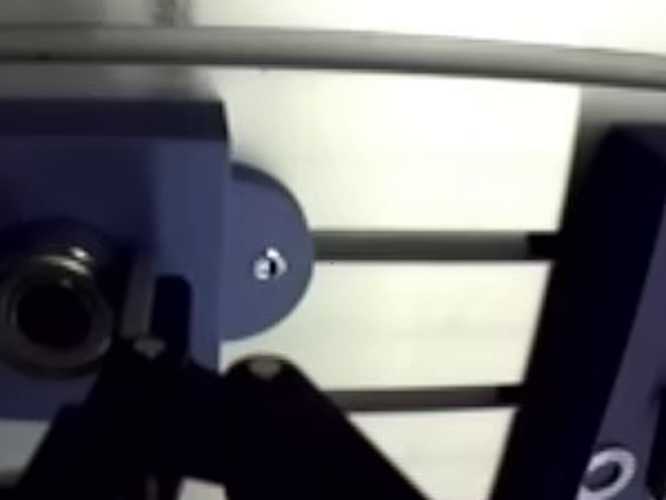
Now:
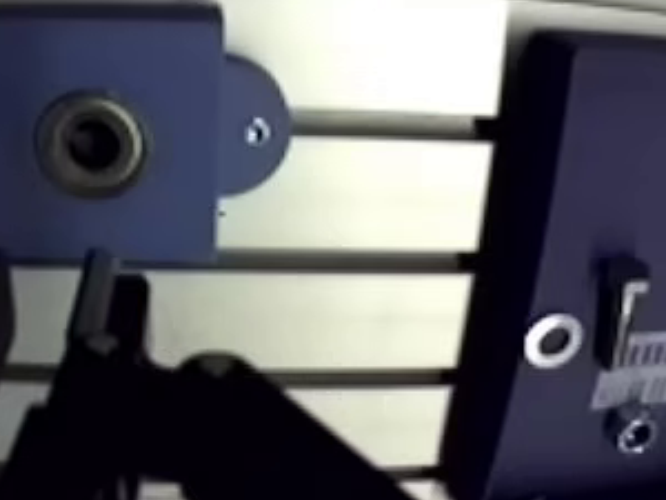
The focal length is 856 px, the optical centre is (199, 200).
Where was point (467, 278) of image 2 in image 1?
[507, 412]
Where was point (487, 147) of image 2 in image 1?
[542, 267]
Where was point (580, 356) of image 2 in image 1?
[630, 488]
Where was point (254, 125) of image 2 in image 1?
[266, 256]
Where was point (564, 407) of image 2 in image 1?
out of view
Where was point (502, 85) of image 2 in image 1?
[566, 194]
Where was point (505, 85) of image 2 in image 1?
[569, 194]
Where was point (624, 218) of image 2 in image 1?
out of view
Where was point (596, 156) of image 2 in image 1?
out of view
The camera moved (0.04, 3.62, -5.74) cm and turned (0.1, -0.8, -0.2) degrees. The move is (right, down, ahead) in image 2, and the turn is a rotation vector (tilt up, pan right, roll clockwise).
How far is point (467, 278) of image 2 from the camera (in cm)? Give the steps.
Same point in image 1: (507, 412)
Lens distortion: too large to triangulate
Depth ≈ 29.3 cm
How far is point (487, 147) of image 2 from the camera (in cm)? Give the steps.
Same point in image 1: (542, 267)
Lens distortion: too large to triangulate
Depth ≈ 27.2 cm
